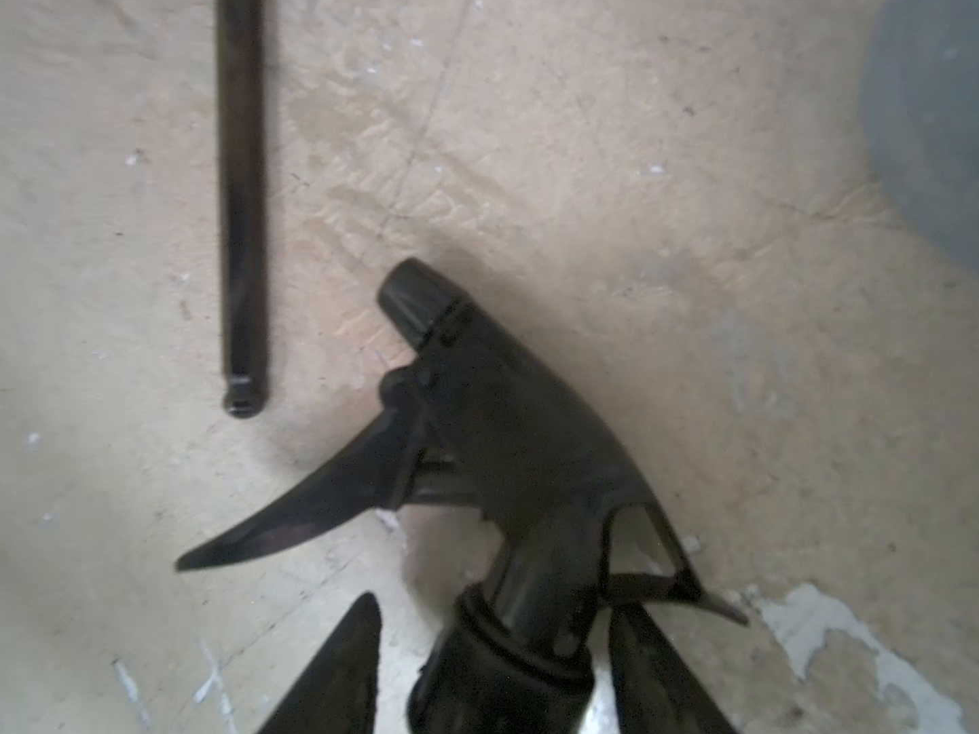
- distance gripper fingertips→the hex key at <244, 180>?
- 10.8 cm
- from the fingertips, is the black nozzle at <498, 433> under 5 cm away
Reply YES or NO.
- YES
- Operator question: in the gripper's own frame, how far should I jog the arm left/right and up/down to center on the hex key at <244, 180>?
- left by 5.9 cm, up by 7.5 cm
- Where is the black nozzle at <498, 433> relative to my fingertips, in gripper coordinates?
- right by 0.1 cm, up by 3.7 cm, forward by 1.0 cm
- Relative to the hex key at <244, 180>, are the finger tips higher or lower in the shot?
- lower
